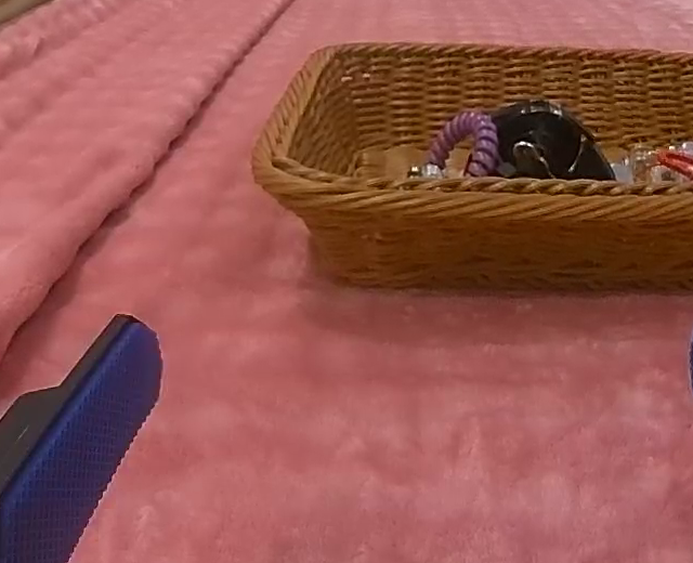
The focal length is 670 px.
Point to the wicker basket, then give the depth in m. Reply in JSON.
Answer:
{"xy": [580, 220], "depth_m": 0.222}

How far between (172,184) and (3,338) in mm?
152

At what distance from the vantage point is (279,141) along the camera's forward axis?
0.858ft

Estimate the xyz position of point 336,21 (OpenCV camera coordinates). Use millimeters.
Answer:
(-14, -273, 666)

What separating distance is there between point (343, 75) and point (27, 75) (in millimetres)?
276

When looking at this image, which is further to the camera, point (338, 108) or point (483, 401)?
point (338, 108)

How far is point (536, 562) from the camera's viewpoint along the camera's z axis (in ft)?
0.557

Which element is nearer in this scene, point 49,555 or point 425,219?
point 49,555

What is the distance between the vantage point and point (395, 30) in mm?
621

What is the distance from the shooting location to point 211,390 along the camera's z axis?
0.232m

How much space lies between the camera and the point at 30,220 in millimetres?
300

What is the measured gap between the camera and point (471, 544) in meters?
0.177

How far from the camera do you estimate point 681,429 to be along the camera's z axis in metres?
0.201

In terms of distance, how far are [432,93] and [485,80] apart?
0.033 metres

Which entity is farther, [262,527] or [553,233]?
[553,233]

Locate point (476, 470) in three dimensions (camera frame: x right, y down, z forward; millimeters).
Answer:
(38, 60, 199)

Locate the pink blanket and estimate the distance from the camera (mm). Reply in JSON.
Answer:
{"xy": [429, 501], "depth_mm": 191}

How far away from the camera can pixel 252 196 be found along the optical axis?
347 millimetres

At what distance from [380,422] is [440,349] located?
4.3cm
